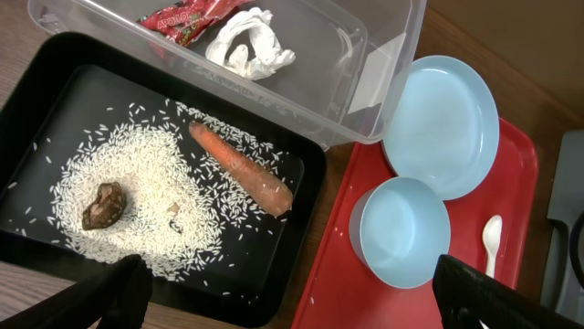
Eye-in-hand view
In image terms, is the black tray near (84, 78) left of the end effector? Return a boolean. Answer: True
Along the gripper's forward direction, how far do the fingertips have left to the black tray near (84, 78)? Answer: About 216mm
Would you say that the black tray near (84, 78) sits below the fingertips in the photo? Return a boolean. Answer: False
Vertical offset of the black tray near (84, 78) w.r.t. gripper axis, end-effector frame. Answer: Up by 24mm
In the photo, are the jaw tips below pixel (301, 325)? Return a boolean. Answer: False
